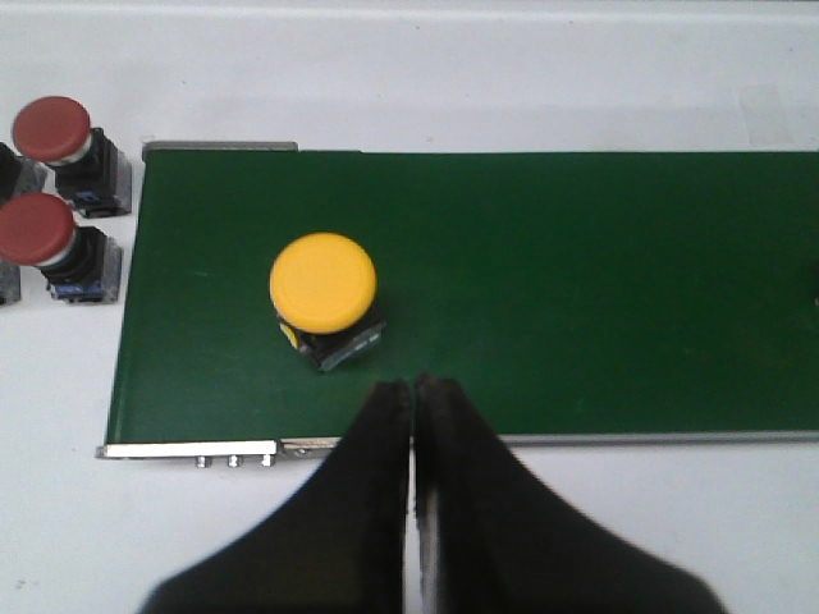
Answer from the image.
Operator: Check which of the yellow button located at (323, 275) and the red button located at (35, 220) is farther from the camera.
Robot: the red button
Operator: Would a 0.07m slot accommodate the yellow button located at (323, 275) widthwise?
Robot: yes
